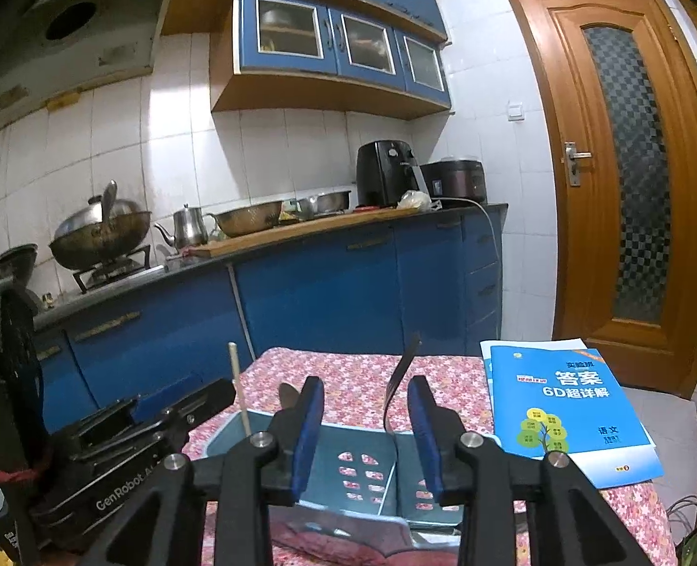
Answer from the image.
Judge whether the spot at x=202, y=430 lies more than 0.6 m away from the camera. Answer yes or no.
No
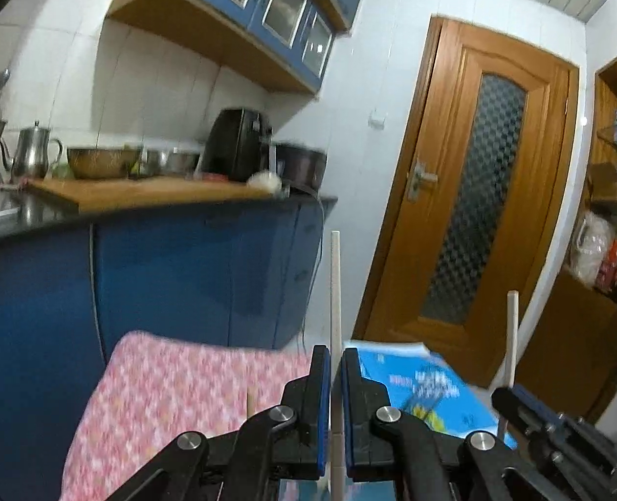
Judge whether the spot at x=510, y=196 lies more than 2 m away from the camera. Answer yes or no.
No
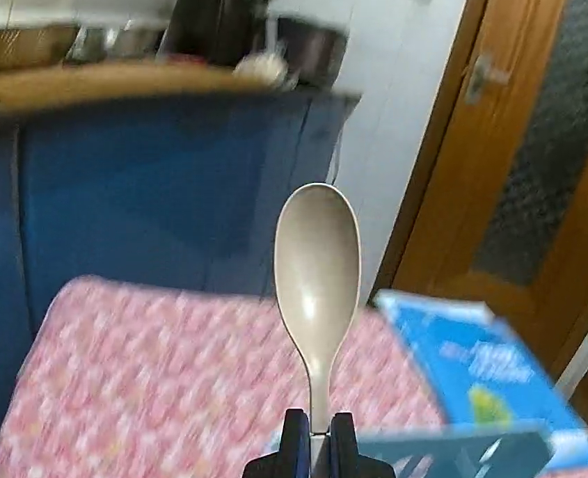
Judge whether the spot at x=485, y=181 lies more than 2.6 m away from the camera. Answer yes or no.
No
